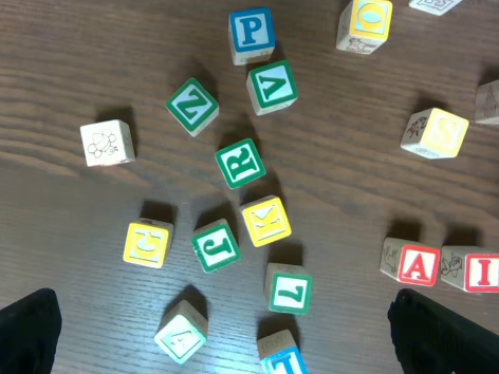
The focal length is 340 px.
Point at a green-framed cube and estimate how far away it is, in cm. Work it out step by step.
Location: (192, 107)
Edges: (177, 91), (209, 123)
Size in the image = √((209 - 177)² + (123 - 91)²) = 45 px
True size ≈ 3.3 cm
Depth = focal length × true size / size in the image = 340 × 3.3 / 45 = 24.9 cm
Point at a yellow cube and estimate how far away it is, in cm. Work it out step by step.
Location: (263, 212)
Edges: (259, 200), (274, 241)
Size in the image = √((274 - 259)² + (241 - 200)²) = 44 px
True size ≈ 3.2 cm
Depth = focal length × true size / size in the image = 340 × 3.2 / 44 = 24.7 cm
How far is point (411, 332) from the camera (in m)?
0.084
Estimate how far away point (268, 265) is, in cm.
28.5
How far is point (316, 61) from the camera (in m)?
0.282
